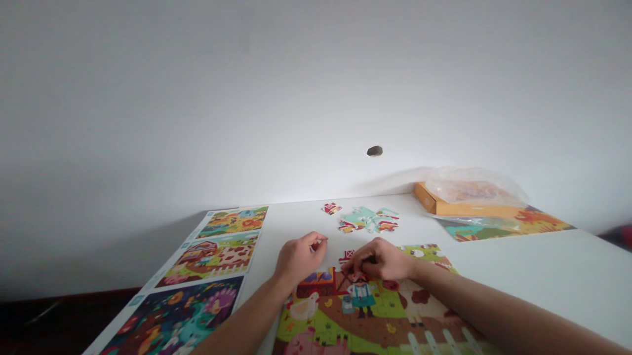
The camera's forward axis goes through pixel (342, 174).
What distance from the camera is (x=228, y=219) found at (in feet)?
1.431

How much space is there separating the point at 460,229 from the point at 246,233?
529 millimetres

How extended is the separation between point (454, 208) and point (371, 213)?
21.8cm

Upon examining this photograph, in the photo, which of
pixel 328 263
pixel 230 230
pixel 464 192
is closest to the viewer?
pixel 328 263

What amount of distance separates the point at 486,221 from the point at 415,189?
7.70 inches

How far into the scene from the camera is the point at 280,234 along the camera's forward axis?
381mm

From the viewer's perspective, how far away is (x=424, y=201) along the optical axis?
0.458 m

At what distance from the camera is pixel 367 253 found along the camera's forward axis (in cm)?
27.5

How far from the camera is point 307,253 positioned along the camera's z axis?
280 mm

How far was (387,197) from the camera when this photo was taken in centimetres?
52.6

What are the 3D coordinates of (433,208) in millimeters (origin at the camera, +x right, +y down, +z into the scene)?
(246, 121, 416)

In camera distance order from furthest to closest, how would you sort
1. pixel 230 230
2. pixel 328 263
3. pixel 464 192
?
pixel 230 230 → pixel 464 192 → pixel 328 263

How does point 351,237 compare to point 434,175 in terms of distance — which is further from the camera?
point 434,175

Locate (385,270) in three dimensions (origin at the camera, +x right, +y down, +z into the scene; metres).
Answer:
(0.070, 0.202, 0.246)

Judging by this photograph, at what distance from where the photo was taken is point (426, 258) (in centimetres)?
31.2

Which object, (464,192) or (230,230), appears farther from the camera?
(230,230)

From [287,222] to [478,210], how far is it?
0.520 metres

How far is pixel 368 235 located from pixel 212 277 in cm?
32.6

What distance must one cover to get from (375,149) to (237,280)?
18.64 inches

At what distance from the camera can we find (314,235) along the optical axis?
0.315 meters

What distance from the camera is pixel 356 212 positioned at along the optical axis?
45.0 cm

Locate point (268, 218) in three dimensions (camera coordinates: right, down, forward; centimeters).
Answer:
(-20.8, 16.3, 43.3)
